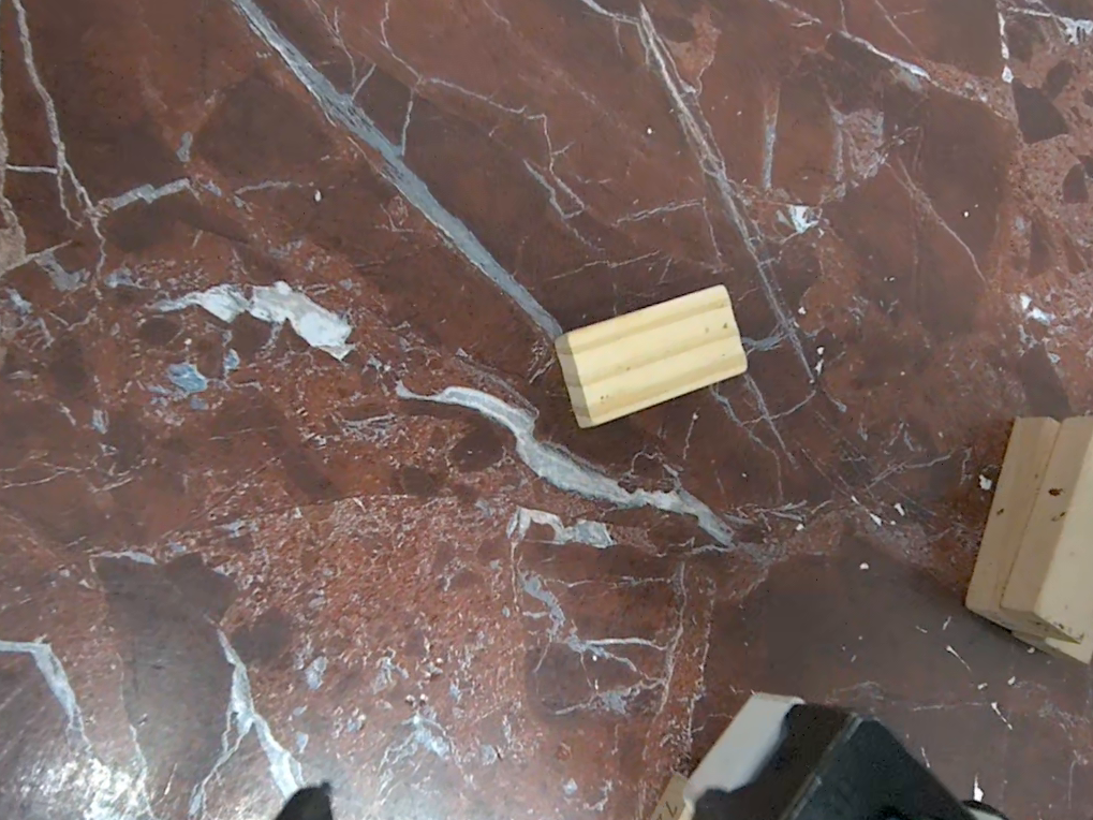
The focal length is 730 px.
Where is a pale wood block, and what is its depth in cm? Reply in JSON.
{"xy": [1031, 442], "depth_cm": 28.3}
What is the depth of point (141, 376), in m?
0.211
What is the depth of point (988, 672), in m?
0.284
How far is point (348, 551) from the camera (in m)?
0.224
